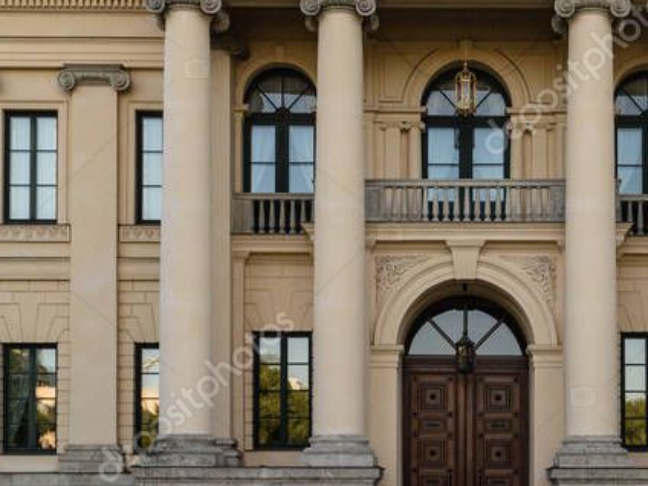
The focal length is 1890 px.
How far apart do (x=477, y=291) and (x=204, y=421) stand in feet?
19.2

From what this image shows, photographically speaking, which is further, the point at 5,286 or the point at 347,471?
the point at 5,286

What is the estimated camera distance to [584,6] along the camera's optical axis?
32.2 m

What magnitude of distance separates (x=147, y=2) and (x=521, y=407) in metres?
9.91

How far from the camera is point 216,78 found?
3511cm

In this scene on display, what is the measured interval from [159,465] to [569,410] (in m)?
6.82

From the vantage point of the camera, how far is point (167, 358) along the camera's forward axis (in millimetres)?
32216

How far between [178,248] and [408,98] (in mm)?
5706

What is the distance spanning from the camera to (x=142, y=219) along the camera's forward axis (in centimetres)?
3669

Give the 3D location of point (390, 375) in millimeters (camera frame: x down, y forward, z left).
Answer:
(2355, 33877, -1188)

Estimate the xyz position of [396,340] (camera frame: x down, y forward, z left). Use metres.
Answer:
(1.73, 33.81, -1.29)

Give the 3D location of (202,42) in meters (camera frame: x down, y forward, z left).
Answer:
(-3.46, 32.71, 2.08)

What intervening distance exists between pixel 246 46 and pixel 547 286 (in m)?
7.27

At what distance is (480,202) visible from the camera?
112 feet

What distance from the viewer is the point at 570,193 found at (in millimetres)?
32151

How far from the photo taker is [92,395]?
36206 millimetres

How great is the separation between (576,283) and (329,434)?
4855 millimetres

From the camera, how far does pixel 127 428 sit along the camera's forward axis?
3621 cm

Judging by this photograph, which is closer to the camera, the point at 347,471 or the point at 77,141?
the point at 347,471

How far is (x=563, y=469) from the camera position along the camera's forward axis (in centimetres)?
3086

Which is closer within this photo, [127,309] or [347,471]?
[347,471]
